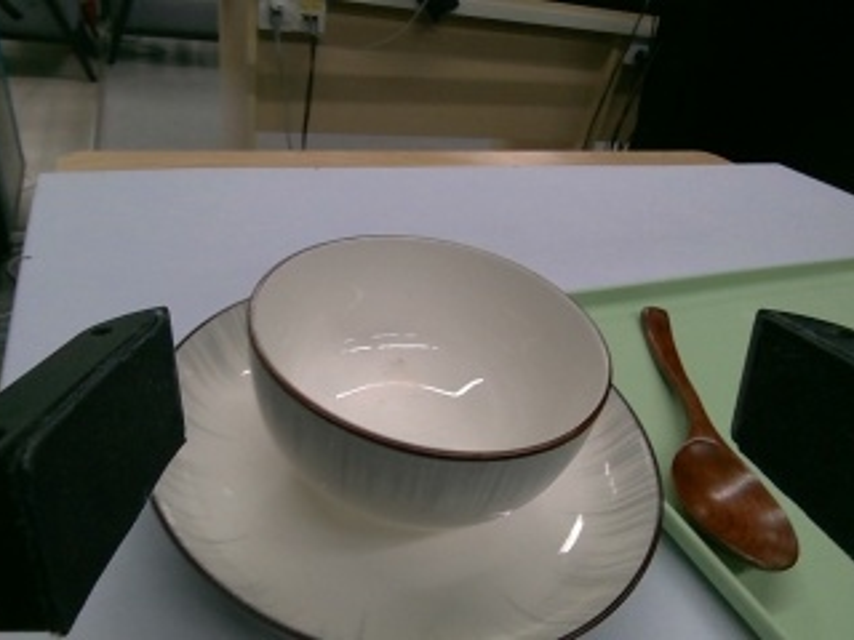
- Planning a pinch grasp on the bowl seen at (431, 358): how wide is it, in inches?
- 4 in
